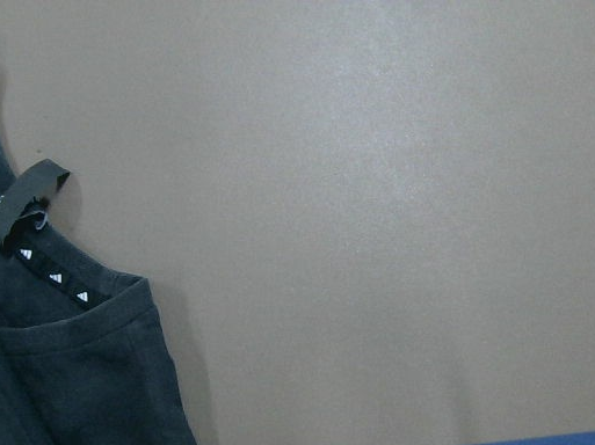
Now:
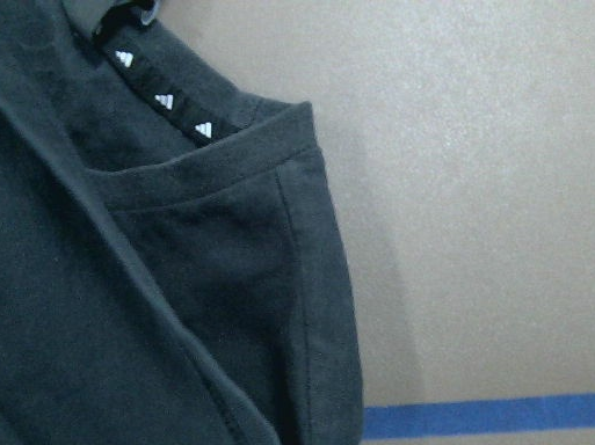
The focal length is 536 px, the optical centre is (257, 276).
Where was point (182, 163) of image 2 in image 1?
[69, 324]
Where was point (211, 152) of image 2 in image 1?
[86, 317]
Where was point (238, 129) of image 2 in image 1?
[103, 297]
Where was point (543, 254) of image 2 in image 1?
[293, 365]
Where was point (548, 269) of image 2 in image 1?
[296, 374]
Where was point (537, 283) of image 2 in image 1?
[290, 384]
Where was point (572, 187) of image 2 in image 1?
[310, 321]
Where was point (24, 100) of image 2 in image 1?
out of view
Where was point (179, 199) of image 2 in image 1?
[65, 342]
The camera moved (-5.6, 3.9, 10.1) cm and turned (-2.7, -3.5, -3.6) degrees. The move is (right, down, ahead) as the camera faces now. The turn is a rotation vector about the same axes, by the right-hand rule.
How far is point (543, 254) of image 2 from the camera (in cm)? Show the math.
Match in image 1: (293, 365)
Lens distortion: small
Without the rotation = (293, 365) rotated by (2.7, 3.5, 3.6) degrees = (321, 343)
Shift in x = 321 - 543 = -222 px
Pixels from centre = 321 - 257 = 64 px
Depth = (focal length · move right - pixels from centre · move ahead) / shift = (536 · (-5.6) - 64 · 10.1) / (-222) = (-3001.6 - 646.4) / (-222) = -3648 / (-222) = 16.4 cm
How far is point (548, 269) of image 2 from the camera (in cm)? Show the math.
Match in image 1: (296, 374)
Lens distortion: small
Without the rotation = (296, 374) rotated by (2.7, 3.5, 3.6) degrees = (323, 352)
Shift in x = 323 - 548 = -225 px
Pixels from centre = 323 - 257 = 66 px
Depth = (focal length · move right - pixels from centre · move ahead) / shift = (536 · (-5.6) - 66 · 10.1) / (-225) = (-3001.6 - 666.6) / (-225) = -3668.2 / (-225) = 16.3 cm
